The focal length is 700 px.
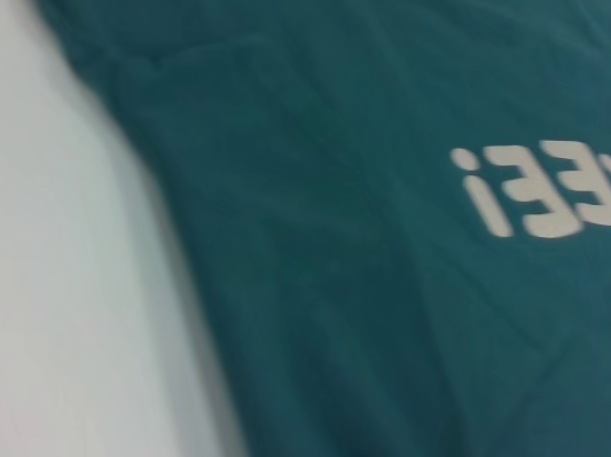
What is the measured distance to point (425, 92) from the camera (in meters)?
0.353

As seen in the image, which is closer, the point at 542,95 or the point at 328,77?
the point at 328,77

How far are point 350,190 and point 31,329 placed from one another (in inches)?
5.44

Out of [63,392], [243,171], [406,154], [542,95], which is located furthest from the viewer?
[542,95]

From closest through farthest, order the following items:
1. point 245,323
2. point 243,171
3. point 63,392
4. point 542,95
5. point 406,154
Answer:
point 63,392 → point 245,323 → point 243,171 → point 406,154 → point 542,95

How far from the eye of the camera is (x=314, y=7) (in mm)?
360

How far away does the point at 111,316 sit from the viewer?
0.737ft

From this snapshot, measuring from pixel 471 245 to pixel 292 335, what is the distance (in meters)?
0.101

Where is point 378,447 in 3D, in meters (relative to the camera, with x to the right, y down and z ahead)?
(0.024, 0.071, 0.230)

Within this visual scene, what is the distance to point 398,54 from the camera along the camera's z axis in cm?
36.4

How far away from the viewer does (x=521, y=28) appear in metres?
0.428

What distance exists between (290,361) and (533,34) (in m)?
0.289

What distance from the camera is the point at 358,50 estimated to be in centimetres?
35.2

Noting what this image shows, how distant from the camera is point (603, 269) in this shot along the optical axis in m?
0.329

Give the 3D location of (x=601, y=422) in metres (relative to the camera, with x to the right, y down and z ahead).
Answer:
(0.112, 0.074, 0.275)

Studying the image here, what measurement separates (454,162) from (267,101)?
0.306 ft

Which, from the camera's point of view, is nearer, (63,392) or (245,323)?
(63,392)

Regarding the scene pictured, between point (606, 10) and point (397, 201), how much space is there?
285 mm

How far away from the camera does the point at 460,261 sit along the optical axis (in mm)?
294

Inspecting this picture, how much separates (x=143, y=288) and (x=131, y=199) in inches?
1.44

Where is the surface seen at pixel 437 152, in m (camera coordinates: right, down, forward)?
(0.061, -0.035, 0.329)

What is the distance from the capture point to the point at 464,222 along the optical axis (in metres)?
0.309

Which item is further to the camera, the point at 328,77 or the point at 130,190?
the point at 328,77
